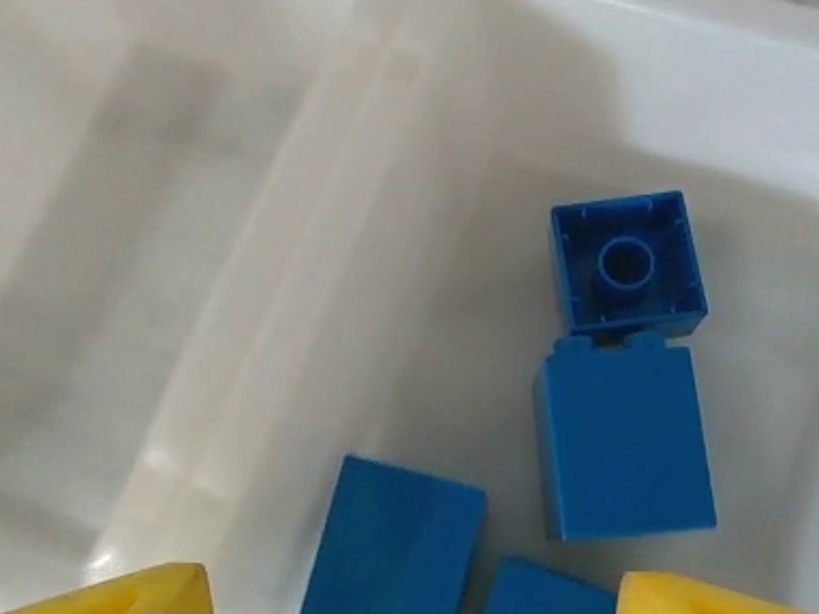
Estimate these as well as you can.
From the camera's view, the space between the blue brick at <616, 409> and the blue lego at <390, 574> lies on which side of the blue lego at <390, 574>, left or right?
right

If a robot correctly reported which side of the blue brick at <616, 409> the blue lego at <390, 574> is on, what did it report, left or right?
left

